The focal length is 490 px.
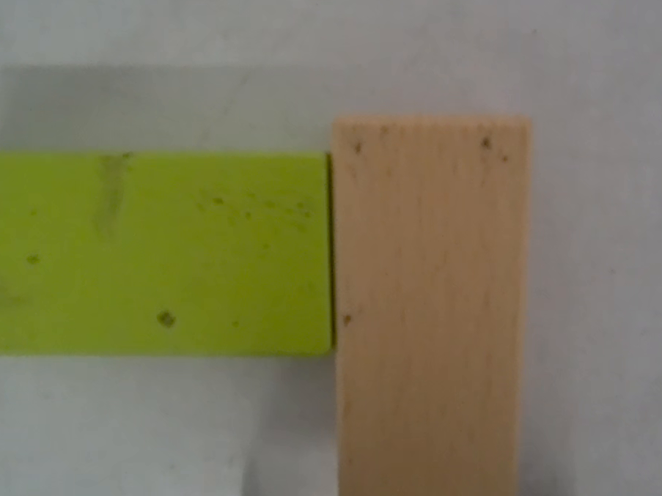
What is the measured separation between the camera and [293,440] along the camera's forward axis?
9.7 cm

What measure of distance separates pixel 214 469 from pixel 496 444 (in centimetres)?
5.5

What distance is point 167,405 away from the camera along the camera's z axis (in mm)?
99

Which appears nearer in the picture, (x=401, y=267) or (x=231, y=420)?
(x=401, y=267)

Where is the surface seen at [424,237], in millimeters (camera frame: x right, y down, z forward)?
(14, -1, 72)

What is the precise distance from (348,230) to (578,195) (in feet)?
0.134

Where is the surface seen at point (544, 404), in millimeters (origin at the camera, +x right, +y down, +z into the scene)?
(41, 28, 88)

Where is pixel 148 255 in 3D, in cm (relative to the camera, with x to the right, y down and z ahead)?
(-2.6, 0.1, 7.8)

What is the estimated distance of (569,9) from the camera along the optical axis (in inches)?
2.97

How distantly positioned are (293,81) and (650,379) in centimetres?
8.1

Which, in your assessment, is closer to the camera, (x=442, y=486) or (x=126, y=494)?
(x=442, y=486)

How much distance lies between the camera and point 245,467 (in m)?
0.099

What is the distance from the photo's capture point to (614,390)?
0.085m

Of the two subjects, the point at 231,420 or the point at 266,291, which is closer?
the point at 266,291

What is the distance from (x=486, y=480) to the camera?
7.7 cm

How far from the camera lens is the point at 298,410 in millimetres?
96

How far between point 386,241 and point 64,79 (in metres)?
0.059

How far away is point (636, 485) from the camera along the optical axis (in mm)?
88

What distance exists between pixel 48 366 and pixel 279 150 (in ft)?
0.189

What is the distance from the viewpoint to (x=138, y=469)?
0.334ft

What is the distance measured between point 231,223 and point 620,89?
0.066 m
